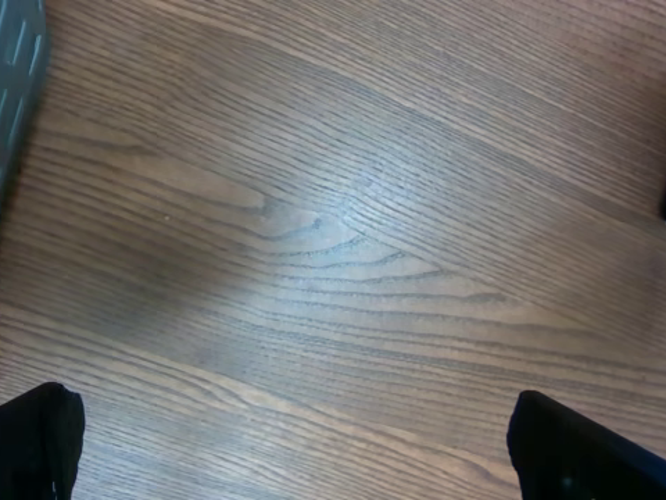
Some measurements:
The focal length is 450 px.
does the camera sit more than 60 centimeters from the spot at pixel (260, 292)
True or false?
false
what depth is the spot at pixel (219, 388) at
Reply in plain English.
The camera is 29.8 centimeters from the spot at pixel (219, 388).
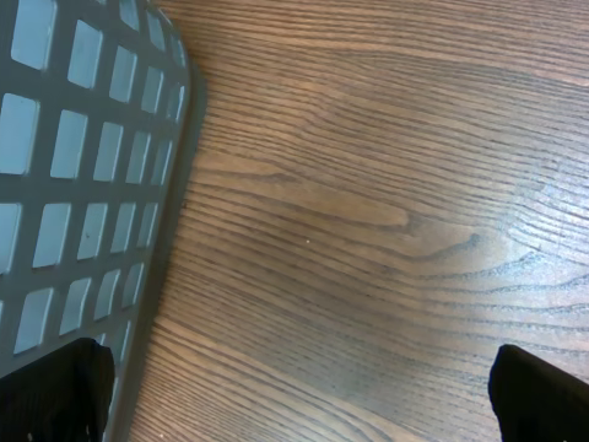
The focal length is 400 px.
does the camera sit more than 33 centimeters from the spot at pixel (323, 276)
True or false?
false
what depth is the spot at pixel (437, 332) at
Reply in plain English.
The camera is 22.8 centimeters from the spot at pixel (437, 332).
